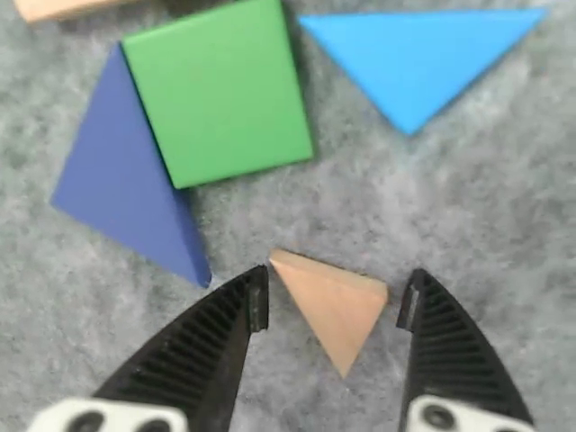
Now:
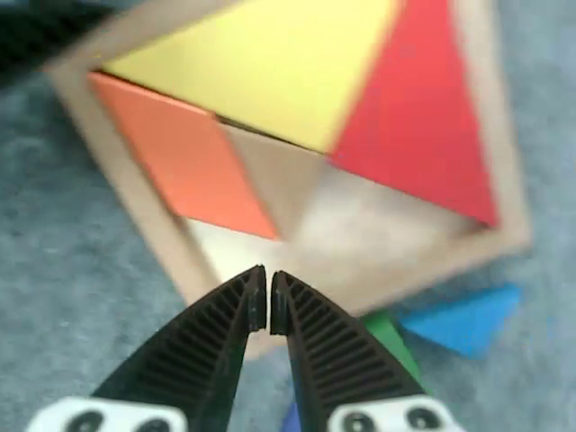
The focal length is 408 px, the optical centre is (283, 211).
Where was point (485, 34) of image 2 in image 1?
out of view
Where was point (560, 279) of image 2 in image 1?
out of view
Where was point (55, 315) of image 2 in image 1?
out of view
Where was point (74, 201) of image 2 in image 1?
out of view
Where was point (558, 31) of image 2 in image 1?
out of view
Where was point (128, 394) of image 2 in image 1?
on the gripper
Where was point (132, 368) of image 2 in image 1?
on the gripper
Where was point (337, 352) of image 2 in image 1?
on the gripper
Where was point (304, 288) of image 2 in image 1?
on the gripper
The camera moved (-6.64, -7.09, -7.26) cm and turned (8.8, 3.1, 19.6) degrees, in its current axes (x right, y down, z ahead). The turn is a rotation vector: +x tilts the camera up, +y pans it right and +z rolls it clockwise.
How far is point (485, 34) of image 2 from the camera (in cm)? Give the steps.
In image 1: out of view, so can't triangulate
Estimated depth ≈ 12.6 cm
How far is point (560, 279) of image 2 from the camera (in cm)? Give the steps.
In image 1: out of view, so can't triangulate
Estimated depth ≈ 17.1 cm
